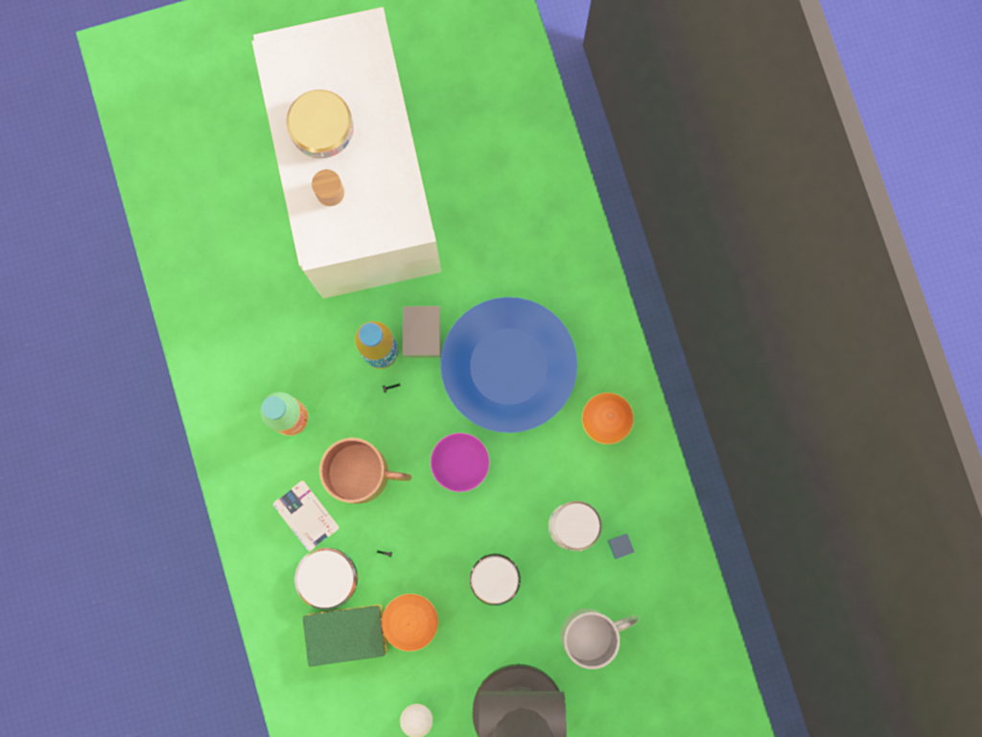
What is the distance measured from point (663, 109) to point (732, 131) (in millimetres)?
380

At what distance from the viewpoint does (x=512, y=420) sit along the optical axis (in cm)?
183.1

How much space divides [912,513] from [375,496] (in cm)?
72.3

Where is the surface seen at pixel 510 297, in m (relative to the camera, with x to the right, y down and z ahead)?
(0.028, -0.101, 1.846)

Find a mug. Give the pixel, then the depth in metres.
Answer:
(356, 471), 1.834 metres

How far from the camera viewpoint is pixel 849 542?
179.4 cm

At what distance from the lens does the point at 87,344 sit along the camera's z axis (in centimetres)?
257.3

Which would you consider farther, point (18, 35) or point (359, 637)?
point (18, 35)

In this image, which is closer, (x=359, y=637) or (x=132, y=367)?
(x=359, y=637)

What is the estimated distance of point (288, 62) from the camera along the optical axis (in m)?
1.710

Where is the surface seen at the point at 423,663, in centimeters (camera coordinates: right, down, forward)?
(-9.5, 41.3, 180.3)

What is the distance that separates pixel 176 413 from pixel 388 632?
978mm

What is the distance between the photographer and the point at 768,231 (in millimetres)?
1728

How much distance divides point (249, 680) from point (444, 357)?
0.985 m

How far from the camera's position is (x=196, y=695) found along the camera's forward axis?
2.485 metres

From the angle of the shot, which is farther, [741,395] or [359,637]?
[741,395]

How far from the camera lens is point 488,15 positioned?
75.84 inches

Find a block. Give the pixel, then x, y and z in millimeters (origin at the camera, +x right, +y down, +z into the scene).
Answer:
[421,331], at (-99, -53, 1835)

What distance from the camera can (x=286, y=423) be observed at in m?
1.727
